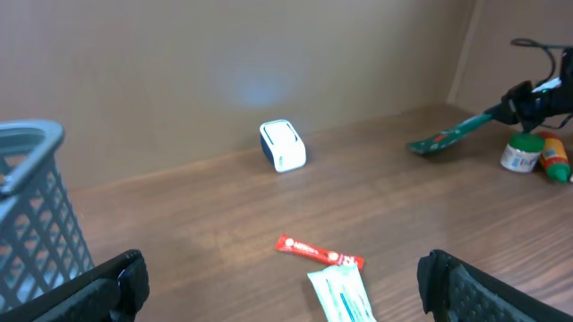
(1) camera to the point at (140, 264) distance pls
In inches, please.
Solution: ~3.6in
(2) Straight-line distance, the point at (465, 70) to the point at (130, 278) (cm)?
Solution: ~120.4cm
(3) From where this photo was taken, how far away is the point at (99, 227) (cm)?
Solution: ~58.7cm
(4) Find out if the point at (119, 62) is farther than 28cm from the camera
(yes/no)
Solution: yes
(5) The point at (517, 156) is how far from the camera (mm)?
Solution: ~693mm
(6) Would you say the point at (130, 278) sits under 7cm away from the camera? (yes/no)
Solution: no
